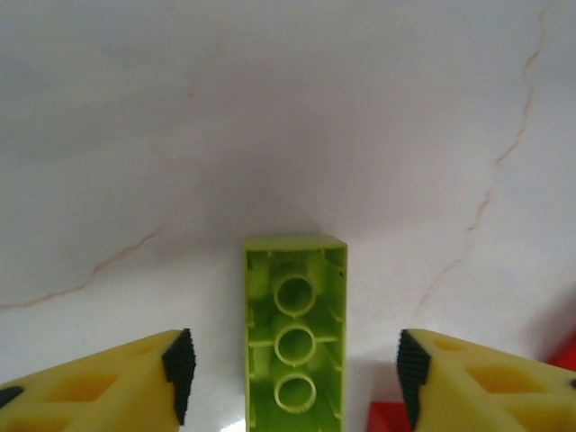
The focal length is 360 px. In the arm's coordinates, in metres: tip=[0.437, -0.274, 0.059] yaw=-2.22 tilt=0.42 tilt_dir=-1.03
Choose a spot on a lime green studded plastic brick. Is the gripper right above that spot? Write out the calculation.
Lime green studded plastic brick: pixel (294, 332)
Where the gripper would land: (285, 325)
Error right in the picture: about 0.004 m
Error up in the picture: about -0.003 m
Picture right, in the arm's axes = (cos(yaw), sin(yaw)) = (cos(-2.22), sin(-2.22)) = (-0.605, -0.797)
Picture up, in the arm's axes = (-sin(yaw), cos(yaw)) = (0.797, -0.605)
Move = error right * picture right + error up * picture up = 0.004 * (-0.605, -0.797) + (-0.003) * (0.797, -0.605) = (-0.005, -0.001) m
New position = tip + move = (0.437, -0.274) + (-0.005, -0.001) = (0.432, -0.275) m
Length of the move = sqrt((-0.005)^2 + (-0.001)^2) = 0.005 m
Lined up (within 0.02 m)? 0.005 < 0.02, so yes
